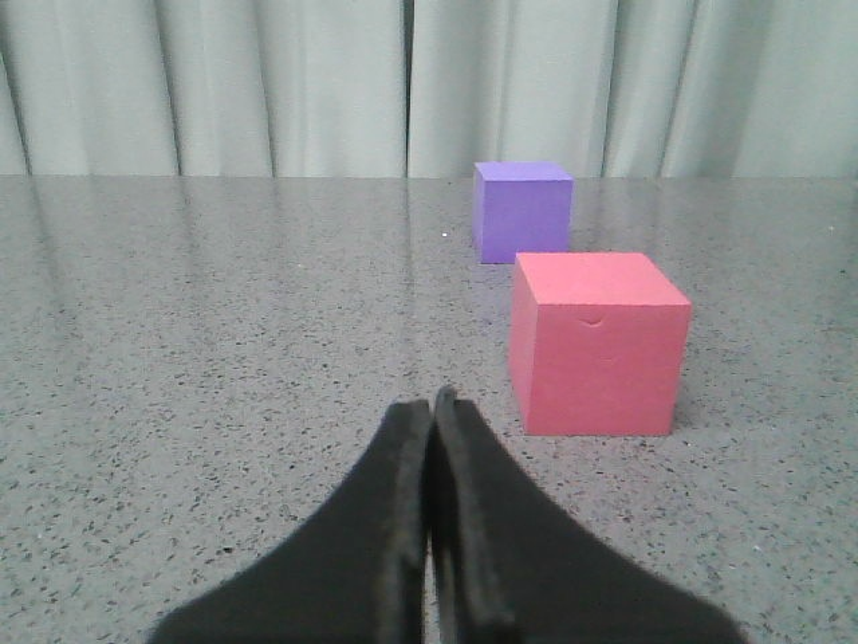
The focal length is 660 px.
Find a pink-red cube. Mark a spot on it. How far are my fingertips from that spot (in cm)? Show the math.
Where the fingertips would meet: at (427, 483), depth ≈ 11.6 cm
Pink-red cube: at (599, 318), depth ≈ 25.5 cm
Forward = object depth - fingertip depth = 25.5 - 11.6 = 13.9 cm
Right of the fingertips ≈ 6.6 cm
Down from the fingertips ≈ -2.4 cm
Straight-line distance = √(forward² + right² + down²) = √(13.9² + 6.6² + (-2.4)²) = 15.6 cm
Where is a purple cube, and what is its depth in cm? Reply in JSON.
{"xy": [523, 200], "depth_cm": 44.6}
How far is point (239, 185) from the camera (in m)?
0.66
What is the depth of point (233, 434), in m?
0.27
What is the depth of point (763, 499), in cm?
24.3
